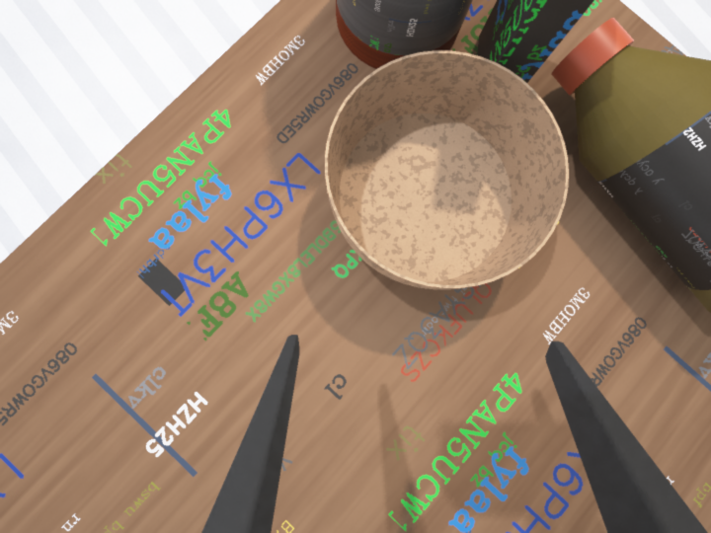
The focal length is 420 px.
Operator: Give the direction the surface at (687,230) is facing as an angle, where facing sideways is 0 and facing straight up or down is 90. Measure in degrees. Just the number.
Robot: 20
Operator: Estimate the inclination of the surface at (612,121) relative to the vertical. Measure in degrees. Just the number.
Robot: 24
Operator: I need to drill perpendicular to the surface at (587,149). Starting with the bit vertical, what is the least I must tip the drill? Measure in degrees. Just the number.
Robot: 82
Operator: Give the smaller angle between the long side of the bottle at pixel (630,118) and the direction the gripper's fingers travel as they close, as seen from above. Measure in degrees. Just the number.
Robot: 51
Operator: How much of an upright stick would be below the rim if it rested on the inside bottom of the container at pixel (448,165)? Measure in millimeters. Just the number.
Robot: 40
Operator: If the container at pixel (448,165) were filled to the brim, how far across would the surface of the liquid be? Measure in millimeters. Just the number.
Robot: 93
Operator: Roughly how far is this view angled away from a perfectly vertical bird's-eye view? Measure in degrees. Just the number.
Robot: 7
